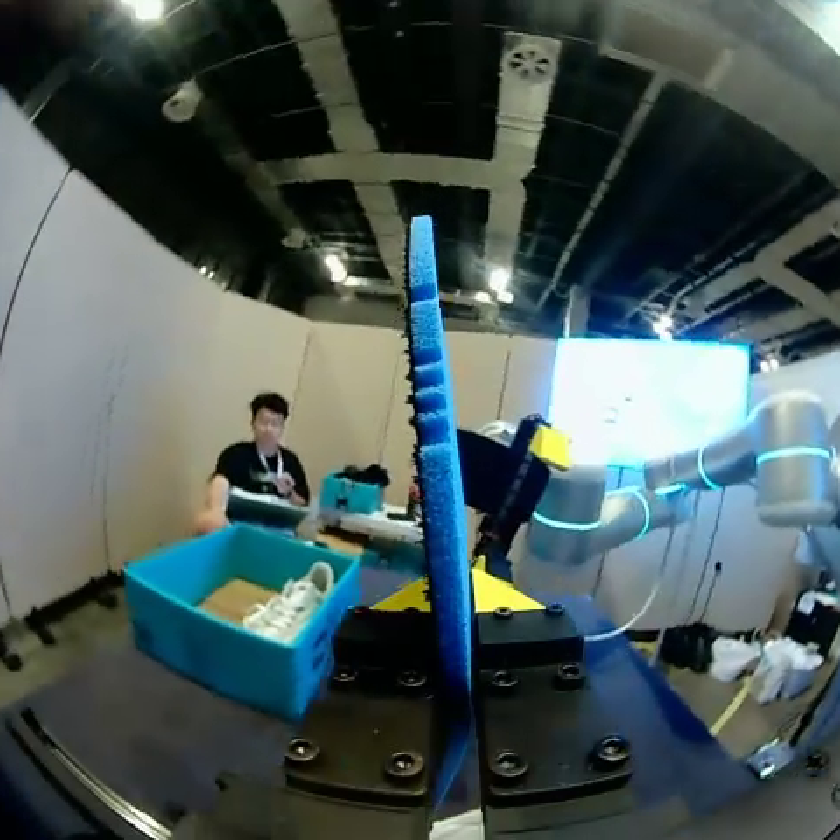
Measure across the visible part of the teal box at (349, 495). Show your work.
True size: about 33.7 cm
Edge pixels: (320, 491), (383, 500)
Size in the image = sqrt((383 - 320)^2 + (500 - 491)^2) = 64 px
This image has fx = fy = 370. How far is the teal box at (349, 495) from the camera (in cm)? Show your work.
Distance from the camera = focal length * true size / size in the image = 370 * 33.7 / 64 = 194.8 cm
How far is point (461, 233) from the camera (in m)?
4.696
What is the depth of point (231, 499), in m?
1.244
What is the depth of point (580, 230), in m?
4.181
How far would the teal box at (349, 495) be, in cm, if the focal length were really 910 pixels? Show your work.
Distance from the camera = focal length * true size / size in the image = 910 * 33.7 / 64 = 479.2 cm
